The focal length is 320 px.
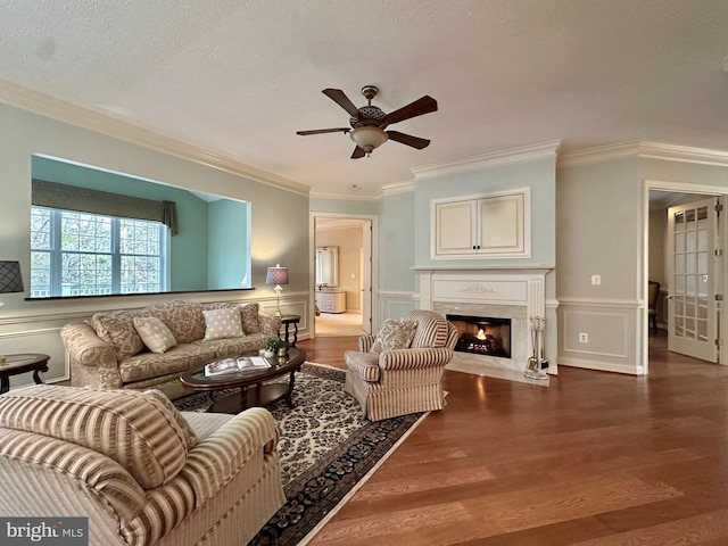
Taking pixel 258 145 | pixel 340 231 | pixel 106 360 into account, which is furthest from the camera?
pixel 340 231

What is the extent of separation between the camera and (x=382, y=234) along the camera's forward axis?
616cm

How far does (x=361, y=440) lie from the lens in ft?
7.86

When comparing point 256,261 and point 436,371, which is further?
point 256,261

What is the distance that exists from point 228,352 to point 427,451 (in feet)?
7.32

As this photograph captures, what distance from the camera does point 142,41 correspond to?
2205mm

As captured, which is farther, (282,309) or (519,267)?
(282,309)

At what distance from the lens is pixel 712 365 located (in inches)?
168

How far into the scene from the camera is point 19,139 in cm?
282

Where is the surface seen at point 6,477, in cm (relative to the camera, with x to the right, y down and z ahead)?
(-105, 60, 96)

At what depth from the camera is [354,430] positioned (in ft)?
8.39

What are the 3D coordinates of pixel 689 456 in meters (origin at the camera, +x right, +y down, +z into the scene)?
(2.19, 1.24, 2.19)

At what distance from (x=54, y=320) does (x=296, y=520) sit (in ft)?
9.87

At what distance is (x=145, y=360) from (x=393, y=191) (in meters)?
4.47

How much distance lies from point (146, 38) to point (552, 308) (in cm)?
467

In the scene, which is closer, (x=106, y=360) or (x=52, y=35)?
(x=52, y=35)

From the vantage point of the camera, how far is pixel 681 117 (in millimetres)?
3287

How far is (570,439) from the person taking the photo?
2.41 metres

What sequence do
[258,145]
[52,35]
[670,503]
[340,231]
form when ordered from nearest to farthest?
[670,503] → [52,35] → [258,145] → [340,231]

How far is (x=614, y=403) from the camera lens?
308 cm

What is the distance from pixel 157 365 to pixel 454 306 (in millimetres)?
3552

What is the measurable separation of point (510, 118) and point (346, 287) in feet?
24.0

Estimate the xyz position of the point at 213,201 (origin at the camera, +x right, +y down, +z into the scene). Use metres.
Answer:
(-2.99, -1.41, 6.43)
